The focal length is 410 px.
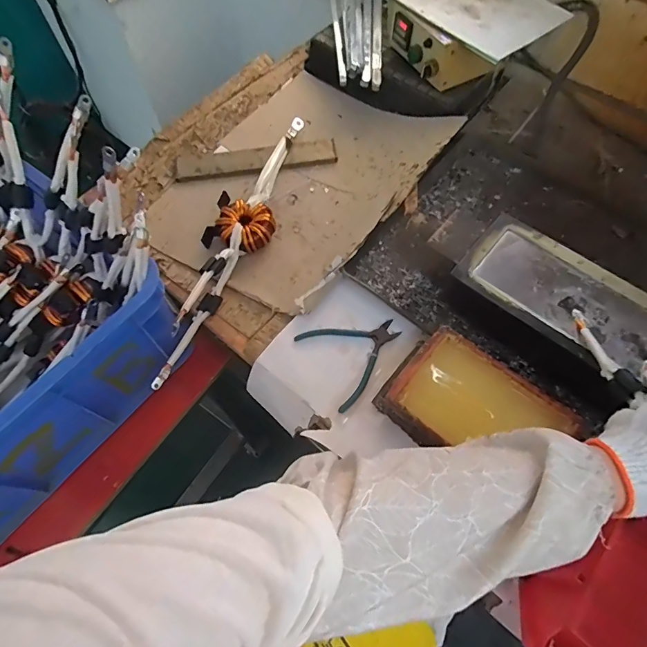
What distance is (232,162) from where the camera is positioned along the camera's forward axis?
79.2 centimetres

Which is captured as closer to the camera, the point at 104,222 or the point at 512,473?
the point at 512,473

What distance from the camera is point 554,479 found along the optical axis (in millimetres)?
292

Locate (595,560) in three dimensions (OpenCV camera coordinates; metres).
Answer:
(0.252, 0.220, 0.384)

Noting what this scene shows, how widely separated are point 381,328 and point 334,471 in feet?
1.169

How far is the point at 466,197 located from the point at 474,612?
1127 millimetres

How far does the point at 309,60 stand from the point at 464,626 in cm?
150.9

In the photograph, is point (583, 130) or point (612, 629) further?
point (583, 130)

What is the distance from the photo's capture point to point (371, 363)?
0.586 m

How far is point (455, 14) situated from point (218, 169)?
0.506 meters

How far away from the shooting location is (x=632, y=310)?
53.2 cm

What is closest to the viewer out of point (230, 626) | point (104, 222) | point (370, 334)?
point (230, 626)

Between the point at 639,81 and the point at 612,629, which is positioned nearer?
the point at 612,629

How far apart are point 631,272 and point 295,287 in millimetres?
531

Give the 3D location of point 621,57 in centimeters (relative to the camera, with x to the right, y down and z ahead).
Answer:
(54.7, -49.0, 76.1)

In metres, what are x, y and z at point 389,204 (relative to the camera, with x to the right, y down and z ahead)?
(0.109, -0.196, 0.681)

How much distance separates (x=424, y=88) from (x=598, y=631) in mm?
846

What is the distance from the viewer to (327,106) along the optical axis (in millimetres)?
868

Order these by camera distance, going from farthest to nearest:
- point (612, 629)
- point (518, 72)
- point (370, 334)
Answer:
point (518, 72)
point (370, 334)
point (612, 629)

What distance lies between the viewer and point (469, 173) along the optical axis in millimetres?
755

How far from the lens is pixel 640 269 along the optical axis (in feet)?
2.135

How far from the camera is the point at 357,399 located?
559 mm

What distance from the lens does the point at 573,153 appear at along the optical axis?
77.6 cm
